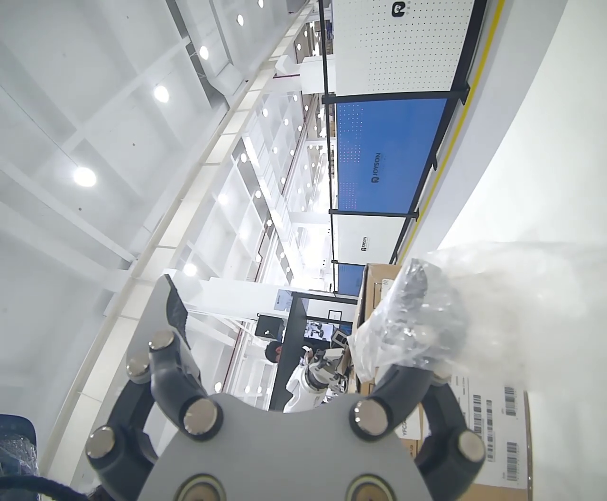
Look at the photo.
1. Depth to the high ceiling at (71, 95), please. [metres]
3.16 m.
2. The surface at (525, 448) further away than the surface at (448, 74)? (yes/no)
No.
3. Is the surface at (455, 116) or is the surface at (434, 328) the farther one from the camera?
The surface at (455, 116).
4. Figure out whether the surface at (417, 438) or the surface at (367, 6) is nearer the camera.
The surface at (417, 438).
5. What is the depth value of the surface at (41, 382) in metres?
3.05 m.
